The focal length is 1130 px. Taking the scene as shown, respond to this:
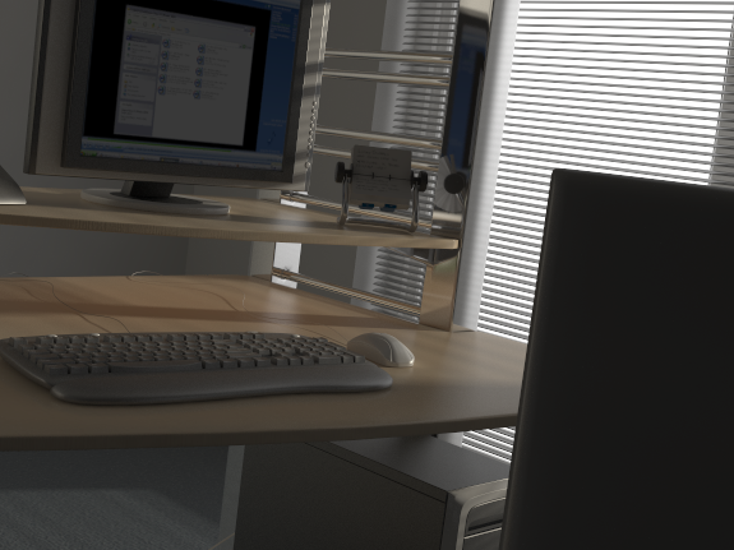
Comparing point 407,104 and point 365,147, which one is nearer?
point 365,147

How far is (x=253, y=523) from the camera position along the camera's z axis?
193cm

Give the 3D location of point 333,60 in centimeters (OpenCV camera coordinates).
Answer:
(-10, -64, 334)

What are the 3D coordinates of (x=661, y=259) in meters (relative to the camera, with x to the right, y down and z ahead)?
(0.22, -0.01, 0.86)

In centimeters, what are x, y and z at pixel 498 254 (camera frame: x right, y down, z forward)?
(35, -5, 300)

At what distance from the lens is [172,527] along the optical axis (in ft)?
9.38

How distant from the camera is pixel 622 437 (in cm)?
83

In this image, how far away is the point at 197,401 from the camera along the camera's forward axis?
4.18ft

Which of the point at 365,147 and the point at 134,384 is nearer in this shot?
the point at 134,384

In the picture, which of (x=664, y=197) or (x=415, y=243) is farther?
(x=415, y=243)

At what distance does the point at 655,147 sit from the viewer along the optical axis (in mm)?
2689

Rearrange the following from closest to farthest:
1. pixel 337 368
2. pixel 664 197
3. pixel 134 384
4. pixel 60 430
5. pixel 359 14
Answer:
pixel 664 197
pixel 60 430
pixel 134 384
pixel 337 368
pixel 359 14

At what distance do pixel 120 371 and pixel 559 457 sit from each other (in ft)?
2.04

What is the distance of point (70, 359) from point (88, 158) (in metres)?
0.47

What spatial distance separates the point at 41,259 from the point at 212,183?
1.79 metres

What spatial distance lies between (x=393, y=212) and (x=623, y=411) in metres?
1.24

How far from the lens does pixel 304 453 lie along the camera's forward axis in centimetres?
184

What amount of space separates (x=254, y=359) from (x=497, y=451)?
173 cm

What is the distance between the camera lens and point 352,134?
6.96ft

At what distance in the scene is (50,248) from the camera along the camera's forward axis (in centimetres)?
346

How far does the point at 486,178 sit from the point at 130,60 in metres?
0.63

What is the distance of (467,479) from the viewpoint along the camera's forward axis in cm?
170

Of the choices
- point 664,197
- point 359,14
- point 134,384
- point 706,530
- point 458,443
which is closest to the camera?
point 706,530
